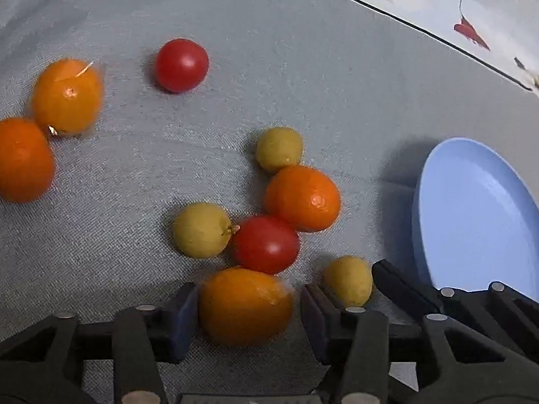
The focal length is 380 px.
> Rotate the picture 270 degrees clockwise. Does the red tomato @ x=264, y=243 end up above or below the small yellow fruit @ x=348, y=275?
Below
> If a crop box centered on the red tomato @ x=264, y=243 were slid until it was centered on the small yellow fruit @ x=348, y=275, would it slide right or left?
Right
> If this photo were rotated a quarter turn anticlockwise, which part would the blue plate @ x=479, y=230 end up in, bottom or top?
Top
